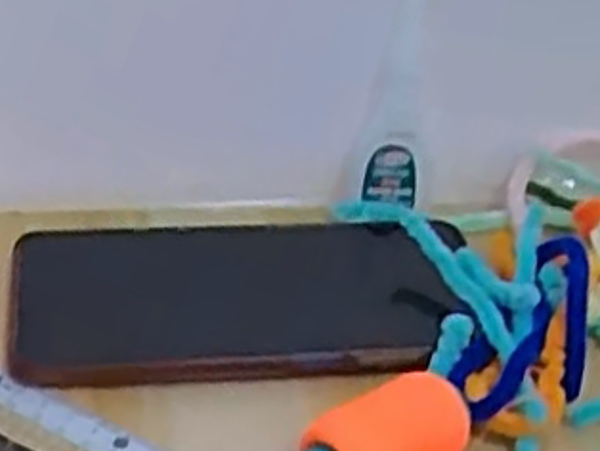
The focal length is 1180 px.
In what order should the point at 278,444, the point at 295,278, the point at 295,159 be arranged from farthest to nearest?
the point at 295,159
the point at 295,278
the point at 278,444

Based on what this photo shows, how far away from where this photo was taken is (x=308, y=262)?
43.7 cm

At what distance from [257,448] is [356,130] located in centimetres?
25.0

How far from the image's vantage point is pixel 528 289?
391mm

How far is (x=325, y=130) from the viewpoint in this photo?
58.8 cm

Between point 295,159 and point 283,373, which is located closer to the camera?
point 283,373

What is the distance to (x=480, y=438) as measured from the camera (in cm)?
36.4

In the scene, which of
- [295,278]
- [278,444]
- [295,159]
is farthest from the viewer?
[295,159]

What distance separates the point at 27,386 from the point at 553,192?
0.23 m

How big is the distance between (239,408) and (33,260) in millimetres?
106

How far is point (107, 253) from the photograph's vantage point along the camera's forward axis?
1.439 ft

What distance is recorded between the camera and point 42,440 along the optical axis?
0.35 meters

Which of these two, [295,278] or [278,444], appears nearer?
[278,444]

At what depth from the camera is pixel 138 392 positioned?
372 mm

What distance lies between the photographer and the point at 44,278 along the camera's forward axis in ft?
1.41

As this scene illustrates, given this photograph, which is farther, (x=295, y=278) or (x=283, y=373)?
(x=295, y=278)

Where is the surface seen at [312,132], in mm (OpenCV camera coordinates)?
(6, -46, 591)

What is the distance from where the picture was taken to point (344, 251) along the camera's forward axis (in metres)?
0.43

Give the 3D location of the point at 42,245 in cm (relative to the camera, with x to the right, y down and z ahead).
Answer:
(-9.5, 0.7, 43.3)

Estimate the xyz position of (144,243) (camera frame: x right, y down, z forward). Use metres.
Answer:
(-0.058, 0.007, 0.439)

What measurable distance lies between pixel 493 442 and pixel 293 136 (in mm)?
268

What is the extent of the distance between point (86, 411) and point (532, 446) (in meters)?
0.14

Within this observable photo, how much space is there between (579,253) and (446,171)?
0.545ft
